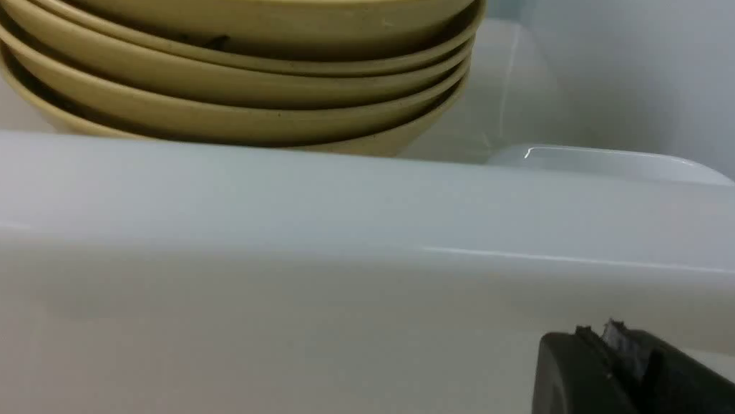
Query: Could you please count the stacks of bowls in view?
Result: There is one stack of bowls in view.
Query: The point at column 322, row 238 — depth?
Result: Roughly 104 millimetres
Query: Say the depth of pixel column 78, row 105.
Result: Roughly 230 millimetres
Query: How far does pixel column 191, row 159 sit from pixel column 326, row 28?
Result: Roughly 107 millimetres
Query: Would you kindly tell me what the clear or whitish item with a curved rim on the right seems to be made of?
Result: Possibly plastic or glass
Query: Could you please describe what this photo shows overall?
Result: A stack of yellowish bowls sits at the upper left, behind a broad, glossy white edge that crosses the whole view. A clear or whitish item with a curved rim is partly visible on the right. A dark object, probably part of the gripper, pokes in at the bottom right corner.
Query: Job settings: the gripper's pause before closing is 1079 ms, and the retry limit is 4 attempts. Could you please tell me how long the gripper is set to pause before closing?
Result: 1079 ms
